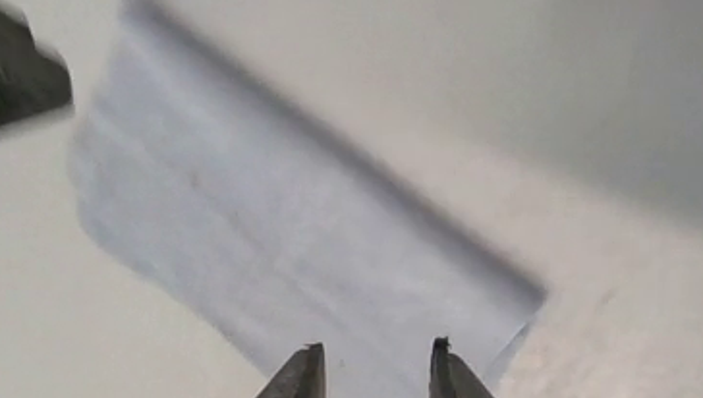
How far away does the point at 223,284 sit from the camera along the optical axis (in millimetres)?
240

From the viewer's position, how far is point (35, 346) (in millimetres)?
283

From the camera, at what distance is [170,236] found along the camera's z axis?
246mm

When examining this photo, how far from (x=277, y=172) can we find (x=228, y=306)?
0.145 feet

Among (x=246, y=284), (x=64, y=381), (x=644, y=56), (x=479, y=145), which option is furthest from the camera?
(x=64, y=381)

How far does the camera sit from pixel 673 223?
18.0 centimetres

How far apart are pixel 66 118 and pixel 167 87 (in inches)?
1.57

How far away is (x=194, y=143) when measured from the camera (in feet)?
0.771

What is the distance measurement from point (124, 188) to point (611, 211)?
14.1cm

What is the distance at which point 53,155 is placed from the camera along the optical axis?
0.855ft

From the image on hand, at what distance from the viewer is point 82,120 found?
25.2 centimetres

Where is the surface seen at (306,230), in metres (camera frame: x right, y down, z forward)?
(-0.012, 0.009, 0.223)

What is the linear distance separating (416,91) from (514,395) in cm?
7.9

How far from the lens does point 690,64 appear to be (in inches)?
6.83

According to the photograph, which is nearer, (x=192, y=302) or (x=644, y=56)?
(x=644, y=56)

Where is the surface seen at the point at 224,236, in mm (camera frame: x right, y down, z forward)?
(-35, 11, 236)

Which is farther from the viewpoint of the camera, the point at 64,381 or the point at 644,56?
the point at 64,381

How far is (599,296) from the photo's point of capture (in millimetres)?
191

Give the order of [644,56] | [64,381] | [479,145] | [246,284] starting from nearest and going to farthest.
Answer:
[644,56] < [479,145] < [246,284] < [64,381]

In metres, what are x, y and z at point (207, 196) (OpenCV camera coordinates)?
(-0.040, 0.000, 0.236)

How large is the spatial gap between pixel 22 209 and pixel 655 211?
7.67 inches

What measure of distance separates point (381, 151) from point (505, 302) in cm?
4.8

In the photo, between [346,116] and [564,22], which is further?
[346,116]
